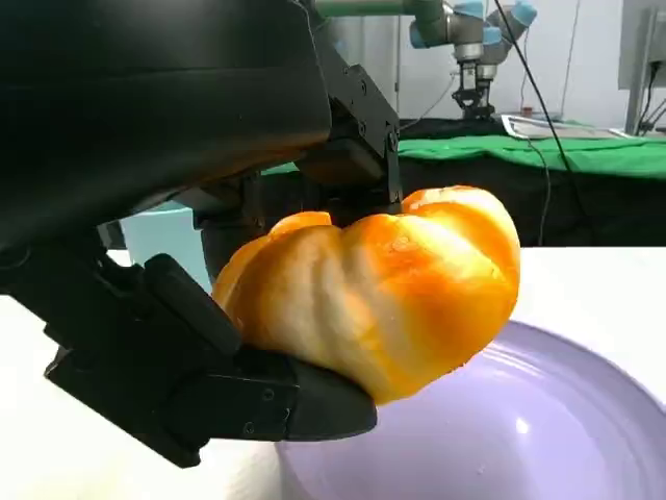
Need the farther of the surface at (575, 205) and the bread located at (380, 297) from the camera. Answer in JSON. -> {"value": "surface at (575, 205)"}
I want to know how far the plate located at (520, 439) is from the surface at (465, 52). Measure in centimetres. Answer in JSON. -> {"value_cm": 109.4}
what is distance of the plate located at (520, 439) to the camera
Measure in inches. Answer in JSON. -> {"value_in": 8.5}
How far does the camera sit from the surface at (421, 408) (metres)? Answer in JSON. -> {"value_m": 0.242}
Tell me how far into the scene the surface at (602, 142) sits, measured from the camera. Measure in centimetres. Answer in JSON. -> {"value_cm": 77.8}
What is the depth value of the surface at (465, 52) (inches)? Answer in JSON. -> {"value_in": 42.5}
